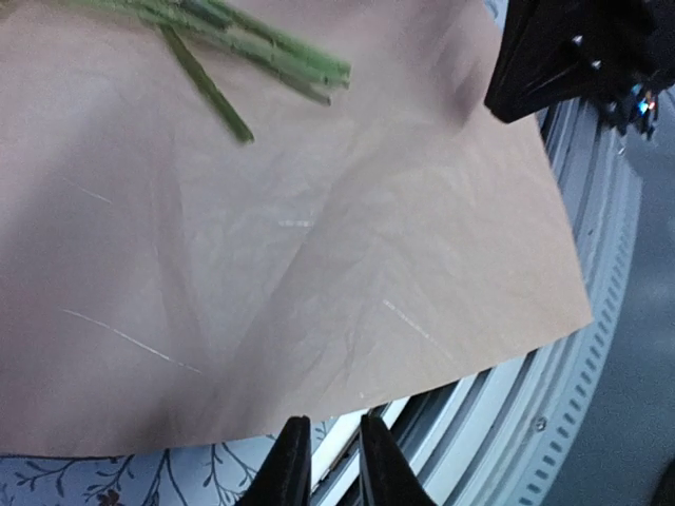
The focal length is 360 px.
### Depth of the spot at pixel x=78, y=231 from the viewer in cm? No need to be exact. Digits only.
14

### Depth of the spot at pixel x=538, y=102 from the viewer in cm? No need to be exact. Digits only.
16

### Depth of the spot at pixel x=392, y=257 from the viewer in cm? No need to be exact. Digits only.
18

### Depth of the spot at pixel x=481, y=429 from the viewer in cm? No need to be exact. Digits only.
18

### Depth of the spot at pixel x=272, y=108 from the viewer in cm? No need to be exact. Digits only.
18

